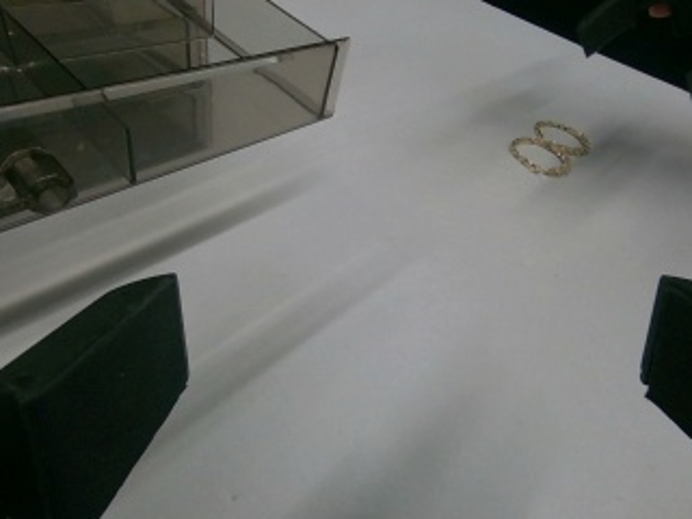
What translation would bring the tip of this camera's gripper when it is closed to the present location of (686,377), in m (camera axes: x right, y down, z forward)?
(0.038, 0.011, -0.042)

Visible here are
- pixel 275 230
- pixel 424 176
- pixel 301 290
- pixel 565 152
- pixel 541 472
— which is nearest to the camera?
pixel 541 472

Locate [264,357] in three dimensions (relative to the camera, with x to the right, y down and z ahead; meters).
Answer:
(-0.030, 0.037, 0.179)

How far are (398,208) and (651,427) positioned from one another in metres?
0.154

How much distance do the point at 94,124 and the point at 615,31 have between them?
1.084 feet

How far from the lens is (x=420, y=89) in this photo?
36.5cm

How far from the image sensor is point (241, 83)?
0.456 ft

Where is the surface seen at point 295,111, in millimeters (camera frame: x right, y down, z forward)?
(-17, -51, 163)

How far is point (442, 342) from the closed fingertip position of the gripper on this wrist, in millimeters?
92

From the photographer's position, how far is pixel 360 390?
0.175 m

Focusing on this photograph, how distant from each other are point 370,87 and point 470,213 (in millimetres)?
144

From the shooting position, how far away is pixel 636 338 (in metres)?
0.217

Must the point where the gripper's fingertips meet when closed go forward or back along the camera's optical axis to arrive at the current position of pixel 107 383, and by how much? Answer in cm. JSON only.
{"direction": "back", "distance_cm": 4.9}

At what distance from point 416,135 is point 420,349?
17.2 cm

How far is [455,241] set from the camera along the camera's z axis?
24.5cm

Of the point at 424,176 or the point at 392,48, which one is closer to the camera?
the point at 424,176

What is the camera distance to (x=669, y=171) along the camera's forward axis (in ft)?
1.127

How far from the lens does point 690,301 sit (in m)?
0.070

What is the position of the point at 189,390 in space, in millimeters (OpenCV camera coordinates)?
(-54, 45, 165)

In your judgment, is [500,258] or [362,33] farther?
[362,33]

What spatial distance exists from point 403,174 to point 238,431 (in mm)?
178

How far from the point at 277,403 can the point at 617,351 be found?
0.512 ft

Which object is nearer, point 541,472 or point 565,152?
point 541,472

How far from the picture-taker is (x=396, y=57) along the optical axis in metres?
0.400

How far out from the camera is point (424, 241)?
0.241 m

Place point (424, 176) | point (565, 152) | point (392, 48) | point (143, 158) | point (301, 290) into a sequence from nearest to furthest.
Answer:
1. point (143, 158)
2. point (301, 290)
3. point (424, 176)
4. point (565, 152)
5. point (392, 48)

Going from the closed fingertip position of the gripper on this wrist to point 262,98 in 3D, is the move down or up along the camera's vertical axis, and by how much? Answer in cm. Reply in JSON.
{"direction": "up", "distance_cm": 5.8}
